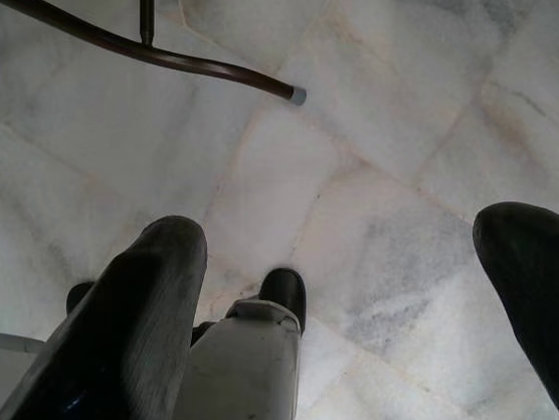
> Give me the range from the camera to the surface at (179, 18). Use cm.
66.2 cm
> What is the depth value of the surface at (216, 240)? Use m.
0.639 m
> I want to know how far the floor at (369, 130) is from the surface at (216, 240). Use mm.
292 mm
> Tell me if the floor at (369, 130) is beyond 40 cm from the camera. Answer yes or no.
yes
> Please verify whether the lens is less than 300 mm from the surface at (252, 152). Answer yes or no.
no
